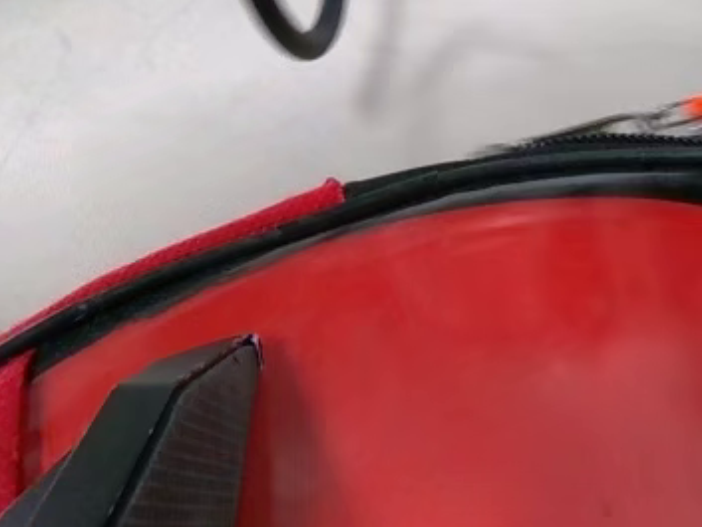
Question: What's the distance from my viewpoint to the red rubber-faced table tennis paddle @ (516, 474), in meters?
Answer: 0.096 meters

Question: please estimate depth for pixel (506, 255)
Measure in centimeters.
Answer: 11.5 centimeters

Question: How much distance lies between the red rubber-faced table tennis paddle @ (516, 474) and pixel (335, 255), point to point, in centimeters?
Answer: 4.1 centimeters

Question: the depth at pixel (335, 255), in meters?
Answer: 0.117 meters

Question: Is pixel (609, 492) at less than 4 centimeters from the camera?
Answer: no

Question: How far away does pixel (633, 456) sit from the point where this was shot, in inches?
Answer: 3.8 inches

